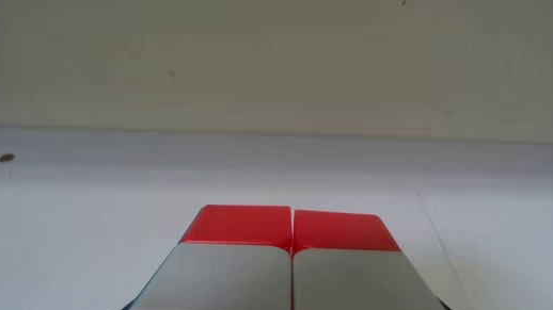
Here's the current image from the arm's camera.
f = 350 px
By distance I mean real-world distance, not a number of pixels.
**Question:** How far would I have to move to get from point (57, 166) to point (516, 4) in a straight line? Round it.
**Answer:** 32 centimeters

**Question:** Give me the direct distance from point (413, 130) to point (3, 303). Round it.
**Answer:** 27 centimeters

**Question:** in the picture how much farther away point (45, 164) is than point (3, 303)
Round it.
**Answer:** 8 centimeters

**Question:** Order point (413, 130) and point (57, 166) by distance to the camera: which is closest?
**Answer:** Point (57, 166)

**Question:** Which one is more in the foreground, point (516, 4) or point (25, 247)?
**Answer:** Point (25, 247)

